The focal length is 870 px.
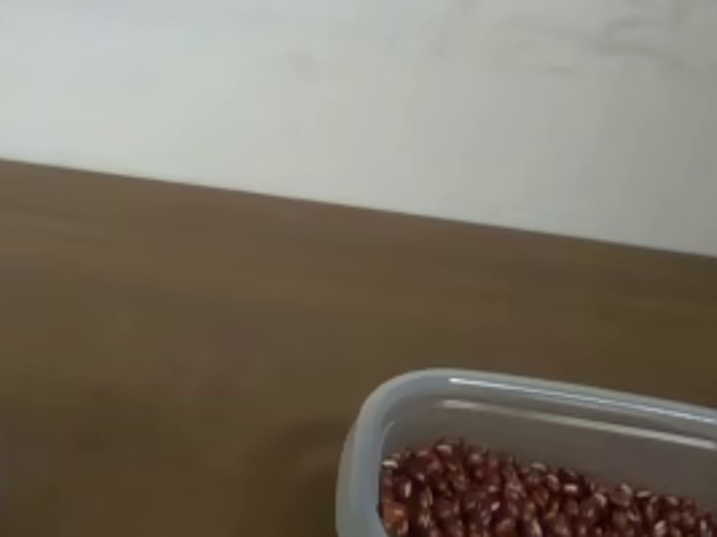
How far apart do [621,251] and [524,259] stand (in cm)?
7.7

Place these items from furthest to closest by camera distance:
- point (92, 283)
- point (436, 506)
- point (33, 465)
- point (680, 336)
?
1. point (680, 336)
2. point (92, 283)
3. point (33, 465)
4. point (436, 506)

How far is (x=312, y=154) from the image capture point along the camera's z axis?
24.50 inches

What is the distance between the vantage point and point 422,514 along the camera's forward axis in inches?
11.08

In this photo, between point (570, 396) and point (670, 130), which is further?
point (670, 130)

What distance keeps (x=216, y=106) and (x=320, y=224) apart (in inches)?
4.41

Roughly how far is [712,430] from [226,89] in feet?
1.316

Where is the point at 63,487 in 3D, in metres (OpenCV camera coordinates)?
(-0.121, 0.089, 0.341)

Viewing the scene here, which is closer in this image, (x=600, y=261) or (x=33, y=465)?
(x=33, y=465)

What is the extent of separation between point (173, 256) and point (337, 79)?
0.557 feet

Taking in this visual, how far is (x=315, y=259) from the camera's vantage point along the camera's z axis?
0.555m

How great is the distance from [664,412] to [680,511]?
0.035m

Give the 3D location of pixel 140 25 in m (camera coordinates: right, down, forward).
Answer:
(-0.150, -0.166, 0.586)

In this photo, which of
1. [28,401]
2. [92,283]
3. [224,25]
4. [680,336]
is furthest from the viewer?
[224,25]

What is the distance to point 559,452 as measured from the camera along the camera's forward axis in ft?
1.056

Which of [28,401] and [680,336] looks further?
[680,336]

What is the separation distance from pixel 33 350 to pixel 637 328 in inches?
13.44

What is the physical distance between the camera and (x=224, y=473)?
0.364 metres

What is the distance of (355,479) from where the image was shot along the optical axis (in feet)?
0.861

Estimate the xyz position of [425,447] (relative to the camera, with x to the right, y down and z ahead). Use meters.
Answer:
(0.022, 0.063, 0.310)

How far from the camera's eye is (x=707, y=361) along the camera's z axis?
50.9 centimetres

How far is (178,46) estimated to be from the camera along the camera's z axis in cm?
59.2

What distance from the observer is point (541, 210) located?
0.634 meters
